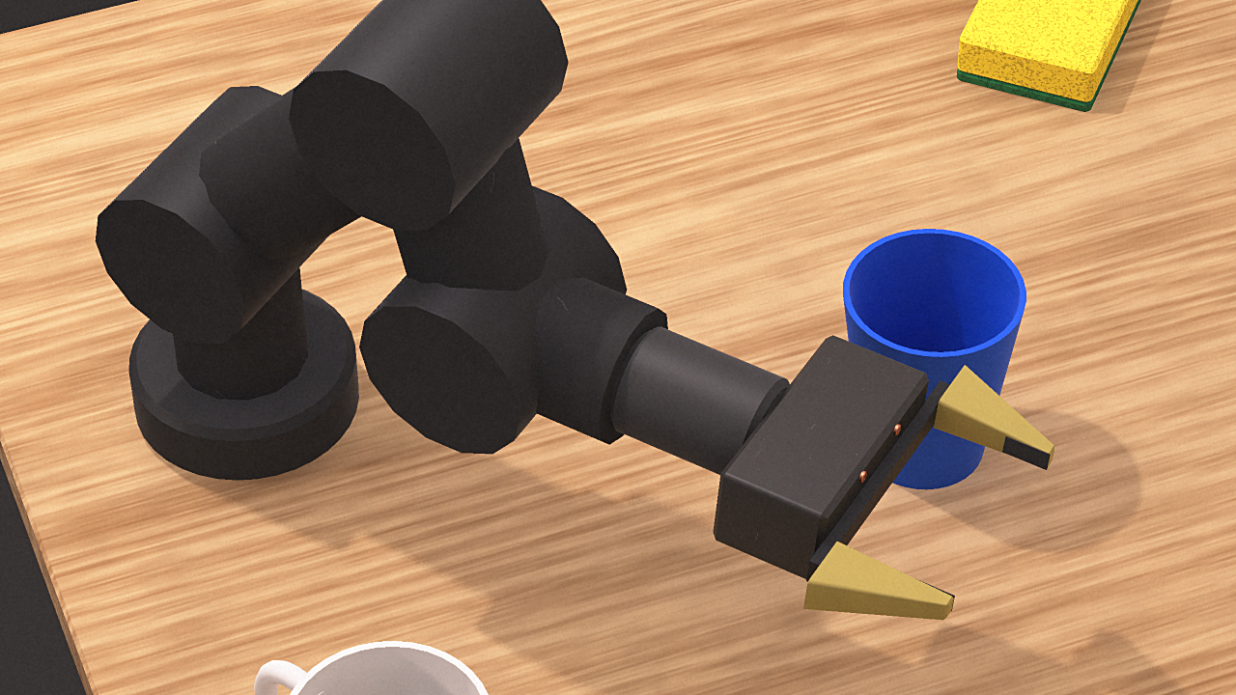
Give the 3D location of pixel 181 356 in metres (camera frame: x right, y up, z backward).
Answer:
(-0.206, -0.004, -1.689)

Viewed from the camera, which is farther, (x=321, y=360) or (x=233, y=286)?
(x=321, y=360)

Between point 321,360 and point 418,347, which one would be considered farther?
point 321,360

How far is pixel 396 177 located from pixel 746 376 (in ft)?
0.56

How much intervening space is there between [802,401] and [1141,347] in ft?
0.98

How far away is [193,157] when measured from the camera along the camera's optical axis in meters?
1.61

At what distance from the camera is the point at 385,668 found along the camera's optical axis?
1.51m

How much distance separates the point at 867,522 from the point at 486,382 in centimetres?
23.8

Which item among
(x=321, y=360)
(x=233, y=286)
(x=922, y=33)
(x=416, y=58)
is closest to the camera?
(x=416, y=58)

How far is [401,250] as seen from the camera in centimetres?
154.0

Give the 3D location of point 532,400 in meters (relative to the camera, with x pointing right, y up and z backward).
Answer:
(-0.037, -0.023, -1.537)

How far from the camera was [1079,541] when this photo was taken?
1.67 m

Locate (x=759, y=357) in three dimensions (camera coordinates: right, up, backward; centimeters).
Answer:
(6.9, -0.5, -175.6)

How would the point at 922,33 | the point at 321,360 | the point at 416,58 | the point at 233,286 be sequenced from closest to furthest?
the point at 416,58 < the point at 233,286 < the point at 321,360 < the point at 922,33

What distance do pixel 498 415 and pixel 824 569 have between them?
16.8 cm

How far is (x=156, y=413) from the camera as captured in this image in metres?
1.69

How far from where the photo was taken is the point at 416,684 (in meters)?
1.52

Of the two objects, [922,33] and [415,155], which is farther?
[922,33]

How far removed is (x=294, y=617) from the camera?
5.379ft

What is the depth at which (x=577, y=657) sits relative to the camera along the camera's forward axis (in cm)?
162.2

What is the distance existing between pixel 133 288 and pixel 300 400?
0.330 feet

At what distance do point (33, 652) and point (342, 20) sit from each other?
2.782ft

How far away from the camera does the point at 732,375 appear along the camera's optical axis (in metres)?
1.52
